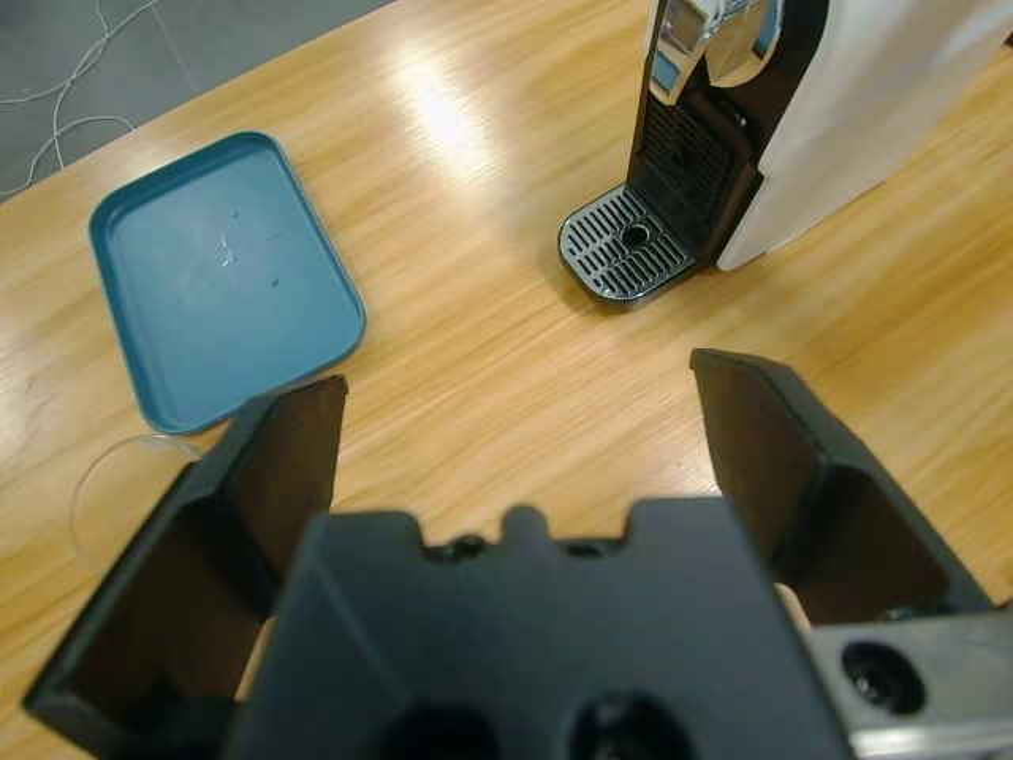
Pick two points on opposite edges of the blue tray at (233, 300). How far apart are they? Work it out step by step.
Real size ≈ 16.9 cm
Opposite edges: (117, 330), (321, 228)
Size in the image = √((321 − 117)² + (330 − 228)²) = 228 px
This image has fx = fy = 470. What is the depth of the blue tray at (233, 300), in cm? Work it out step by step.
Distance = focal length × real size / size in the image = 470 × 16.9 / 228 = 34.8 cm
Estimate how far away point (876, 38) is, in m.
0.19
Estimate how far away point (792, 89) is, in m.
0.20
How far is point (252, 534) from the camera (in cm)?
7.7
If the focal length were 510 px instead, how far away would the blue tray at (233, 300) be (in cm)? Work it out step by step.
Distance = focal length × real size / size in the image = 510 × 16.9 / 228 = 37.8 cm
